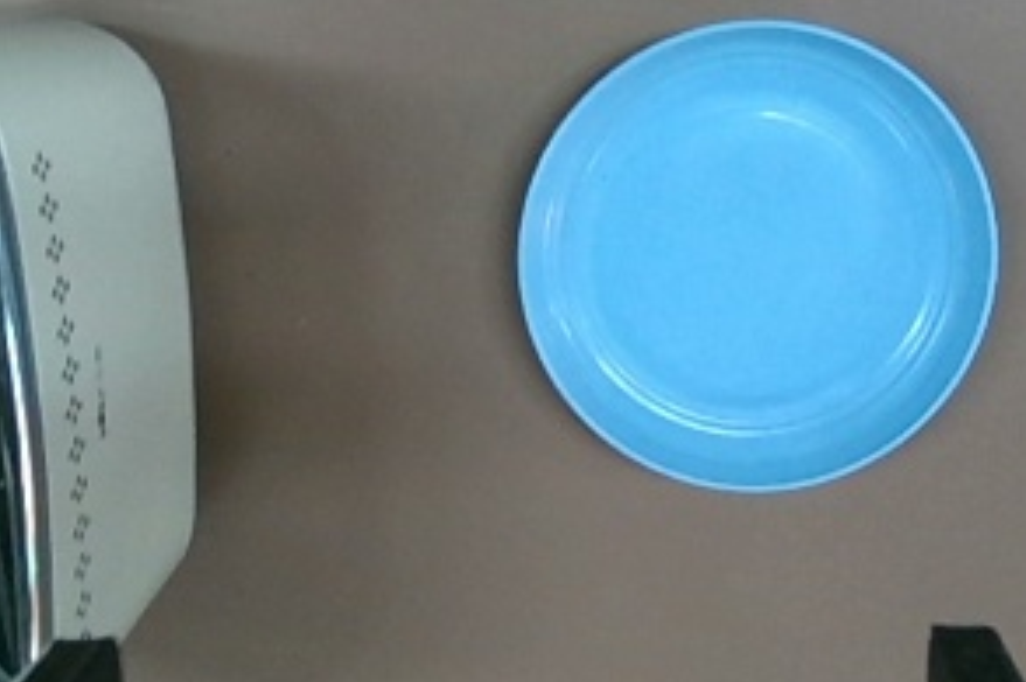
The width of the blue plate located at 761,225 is 197 millimetres.
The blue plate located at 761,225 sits 572 millimetres from the camera.
